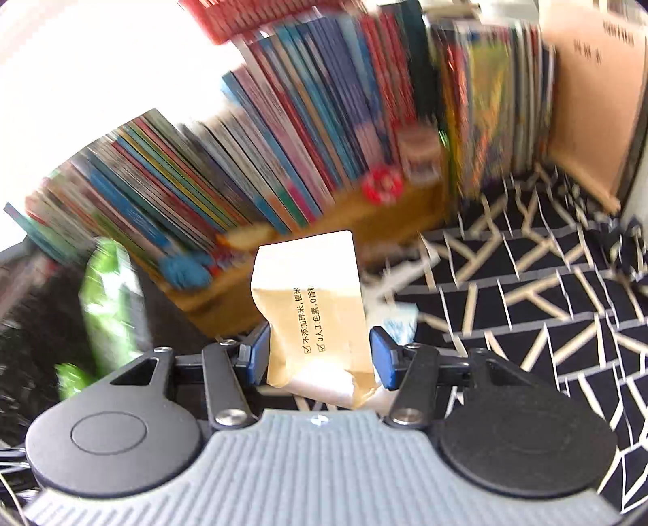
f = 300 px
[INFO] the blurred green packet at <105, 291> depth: 6 inches
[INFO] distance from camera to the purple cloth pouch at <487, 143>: Not in frame
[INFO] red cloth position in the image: Not in frame
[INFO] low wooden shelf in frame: Yes
